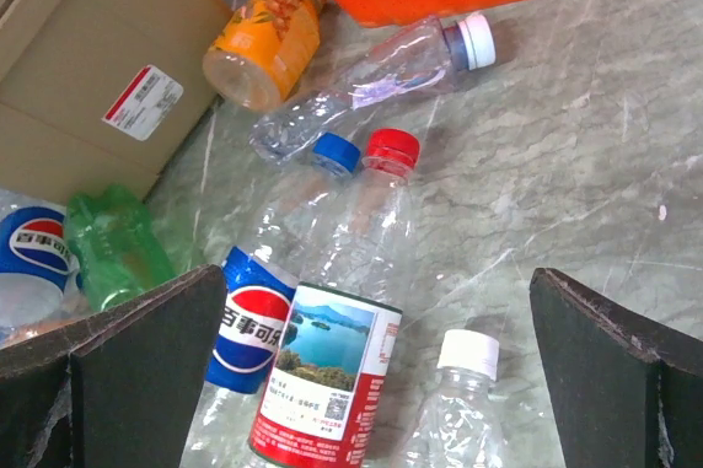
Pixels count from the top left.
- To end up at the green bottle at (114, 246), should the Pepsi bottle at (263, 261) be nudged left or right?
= left
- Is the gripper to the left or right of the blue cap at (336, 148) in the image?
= right
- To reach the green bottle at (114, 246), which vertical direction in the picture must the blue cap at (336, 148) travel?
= down
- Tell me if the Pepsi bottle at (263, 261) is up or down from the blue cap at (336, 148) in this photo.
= down
